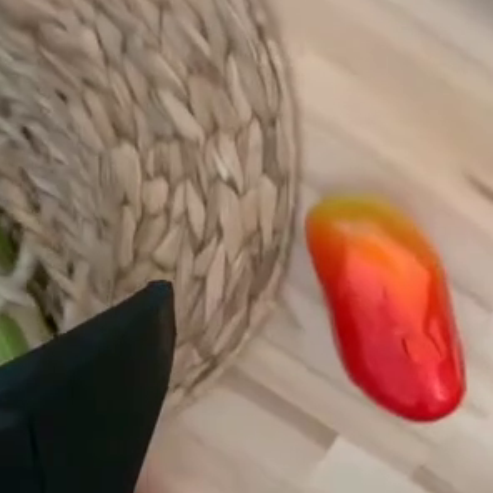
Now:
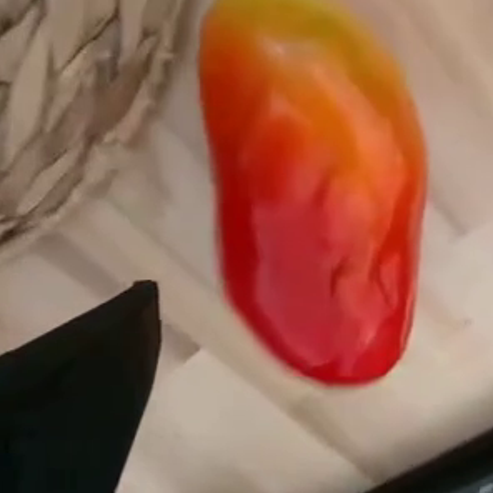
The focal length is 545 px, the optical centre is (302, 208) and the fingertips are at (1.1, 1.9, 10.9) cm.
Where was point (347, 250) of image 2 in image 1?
[407, 324]
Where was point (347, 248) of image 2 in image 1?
[406, 323]
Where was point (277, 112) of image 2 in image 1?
[353, 260]
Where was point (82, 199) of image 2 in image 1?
[249, 337]
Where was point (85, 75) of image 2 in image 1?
[246, 263]
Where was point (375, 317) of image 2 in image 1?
[434, 362]
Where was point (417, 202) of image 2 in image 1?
[441, 288]
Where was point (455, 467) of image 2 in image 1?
out of view
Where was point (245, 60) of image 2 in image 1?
[331, 236]
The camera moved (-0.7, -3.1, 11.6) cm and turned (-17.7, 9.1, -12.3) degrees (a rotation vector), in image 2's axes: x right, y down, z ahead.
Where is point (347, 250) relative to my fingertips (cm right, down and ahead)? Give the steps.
Match in image 1: (407, 324)
Lens distortion: small
Without the rotation = (407, 324) rotated by (17.7, -9.1, 12.3) degrees = (310, 164)
Parallax in y = 164 − 250 = -86 px
Pixels from centre = 164 − 208 = -44 px
Depth = (focal length × move down − pixels from centre × move ahead) ÷ parallax = (545 × (-3.1) − (-44) × 11.6) ÷ (-86) = (-1689.5 − (-510.4)) ÷ (-86) = -1179.1 ÷ (-86) = 13.7 cm
Right of the camera = (x − centre x) × depth ÷ focal length = (347 − 302) × 13.7 ÷ 545 = 1.1 cm
Down from the camera = (y − centre y) × depth ÷ focal length = (250 − 208) × 13.7 ÷ 545 = 1.1 cm
From the fingertips = (right, down, depth) − fingertips = (1.1, 1.1, 13.7) − (1.1, 1.9, 10.9) = (0.0, -0.8, 2.8) cm
Between the fingers? no
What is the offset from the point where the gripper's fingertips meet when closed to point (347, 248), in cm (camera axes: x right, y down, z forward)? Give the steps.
Match in image 1: (406, 323)
Lens distortion: small
Without the rotation = (406, 323) rotated by (17.7, -9.1, 12.3) degrees = (309, 163)
Parallax in y = 163 − 248 = -85 px
Pixels from centre = 163 − 208 = -45 px
Depth = (focal length × move down − pixels from centre × move ahead) ÷ parallax = (545 × (-3.1) − (-45) × 11.6) ÷ (-85) = (-1689.5 − (-522)) ÷ (-85) = -1167.5 ÷ (-85) = 13.7 cm
Right of the camera = (x − centre x) × depth ÷ focal length = (347 − 302) × 13.7 ÷ 545 = 1.1 cm
Down from the camera = (y − centre y) × depth ÷ focal length = (248 − 208) × 13.7 ÷ 545 = 1.0 cm
From the fingertips = (right, down, depth) − fingertips = (1.1, 1.0, 13.7) − (1.1, 1.9, 10.9) = (0.0, -0.9, 2.8) cm
Between the fingers? no
